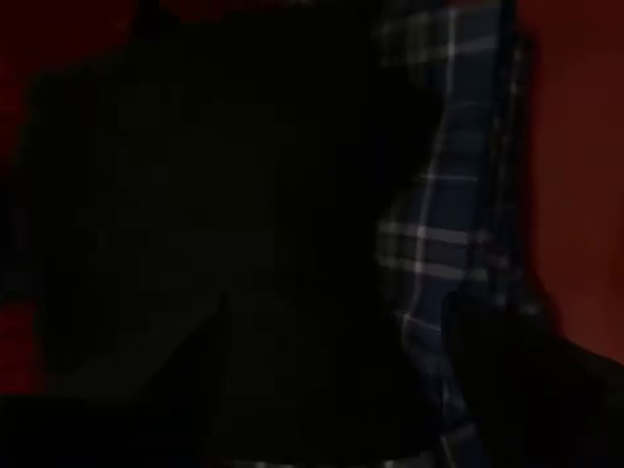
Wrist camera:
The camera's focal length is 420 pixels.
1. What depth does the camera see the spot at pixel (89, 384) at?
6.0 cm
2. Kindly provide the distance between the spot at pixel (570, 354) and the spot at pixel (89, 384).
7.8 cm
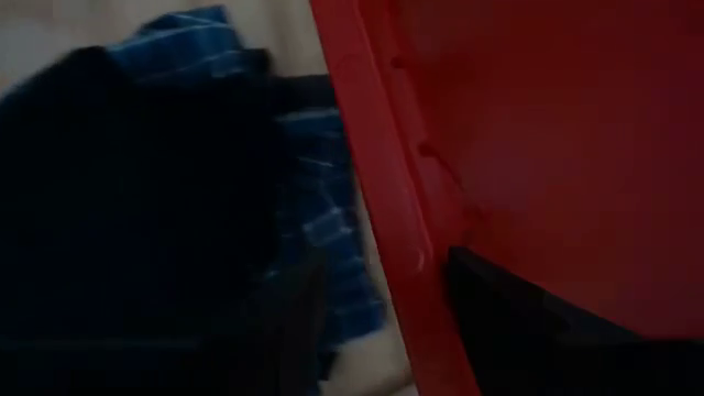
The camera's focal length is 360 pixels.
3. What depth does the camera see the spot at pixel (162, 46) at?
26.7 cm
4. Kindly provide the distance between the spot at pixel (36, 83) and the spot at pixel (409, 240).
25.2 cm
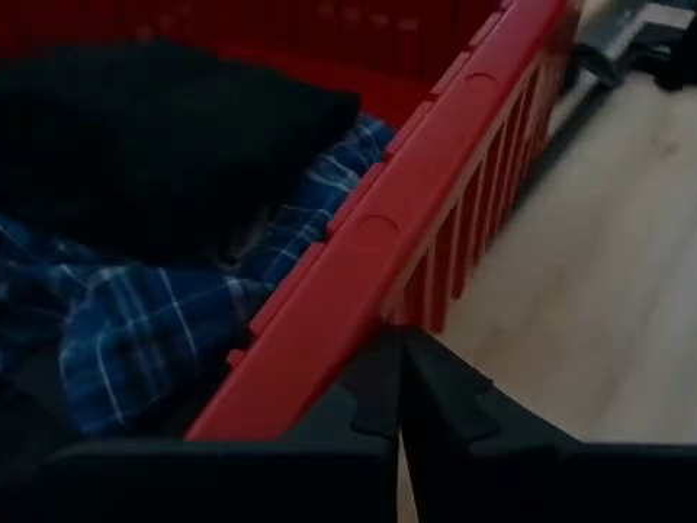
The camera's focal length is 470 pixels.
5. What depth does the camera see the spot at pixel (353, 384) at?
7.5 cm
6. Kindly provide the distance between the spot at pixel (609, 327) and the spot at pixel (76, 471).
37.1 cm
